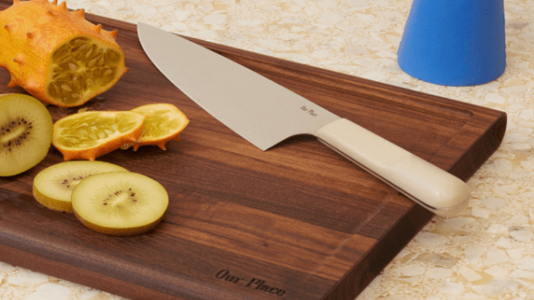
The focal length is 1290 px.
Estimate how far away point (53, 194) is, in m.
0.907
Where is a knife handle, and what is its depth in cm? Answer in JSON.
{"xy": [397, 166], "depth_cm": 92.4}
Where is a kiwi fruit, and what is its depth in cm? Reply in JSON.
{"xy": [0, 134], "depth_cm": 93.4}
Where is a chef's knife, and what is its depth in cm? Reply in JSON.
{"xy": [292, 119], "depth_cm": 100.2}
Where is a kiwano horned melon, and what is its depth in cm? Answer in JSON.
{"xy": [55, 53], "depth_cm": 99.7}
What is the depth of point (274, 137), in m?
0.986
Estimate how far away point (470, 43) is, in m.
1.097
